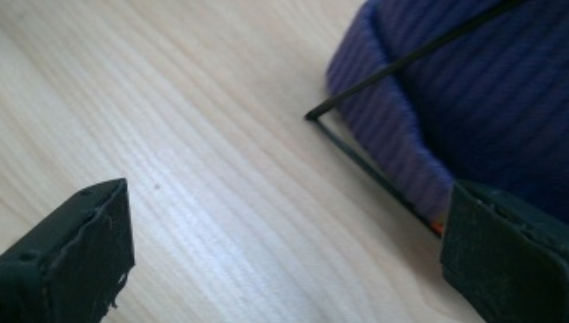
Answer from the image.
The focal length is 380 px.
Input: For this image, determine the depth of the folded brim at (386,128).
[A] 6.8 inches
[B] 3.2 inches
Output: A
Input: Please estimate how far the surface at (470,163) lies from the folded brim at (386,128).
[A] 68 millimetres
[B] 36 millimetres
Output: B
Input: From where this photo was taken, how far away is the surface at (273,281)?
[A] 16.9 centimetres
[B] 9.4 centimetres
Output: A
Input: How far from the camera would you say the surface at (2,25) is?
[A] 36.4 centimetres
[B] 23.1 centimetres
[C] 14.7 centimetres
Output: B
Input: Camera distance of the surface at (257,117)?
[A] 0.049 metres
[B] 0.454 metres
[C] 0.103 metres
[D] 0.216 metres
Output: D
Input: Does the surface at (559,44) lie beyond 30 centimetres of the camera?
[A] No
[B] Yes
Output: A
